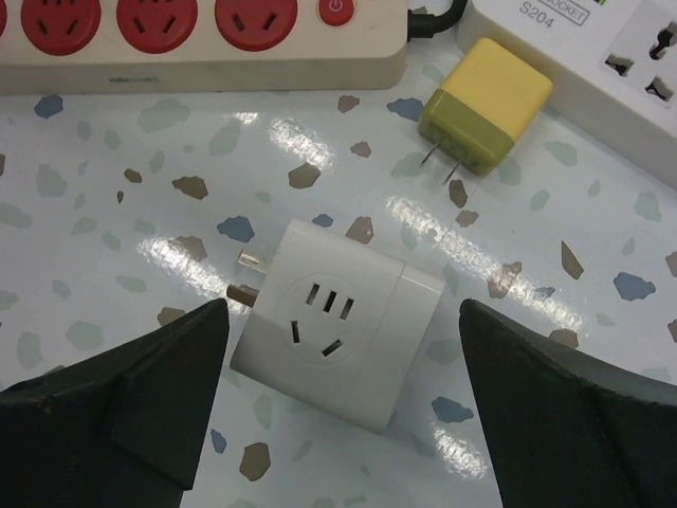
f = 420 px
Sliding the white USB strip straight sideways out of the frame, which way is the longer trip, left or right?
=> Left
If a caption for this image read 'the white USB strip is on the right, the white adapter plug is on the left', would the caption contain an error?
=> No
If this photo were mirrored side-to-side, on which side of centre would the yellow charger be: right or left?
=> Left
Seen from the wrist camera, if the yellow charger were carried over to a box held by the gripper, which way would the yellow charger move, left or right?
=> Left
